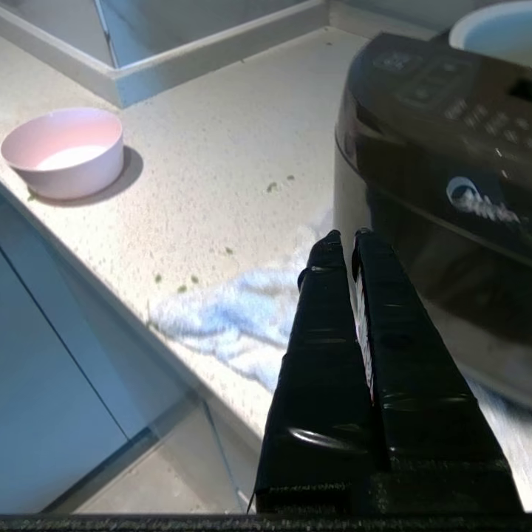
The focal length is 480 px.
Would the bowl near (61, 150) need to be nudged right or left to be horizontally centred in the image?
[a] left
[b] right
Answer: [b] right
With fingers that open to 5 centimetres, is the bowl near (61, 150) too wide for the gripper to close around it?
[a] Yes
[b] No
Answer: [a] Yes
